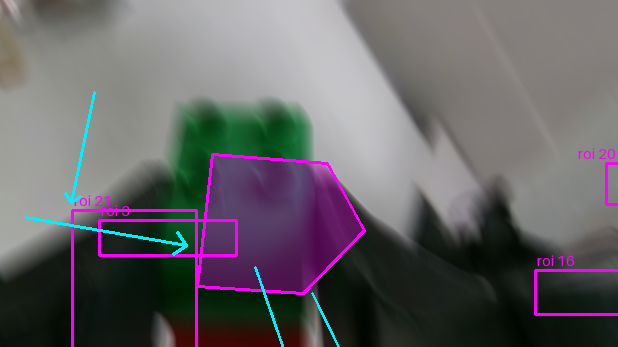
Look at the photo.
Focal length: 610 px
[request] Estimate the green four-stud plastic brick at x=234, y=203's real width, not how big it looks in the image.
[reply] 3.1 centimetres
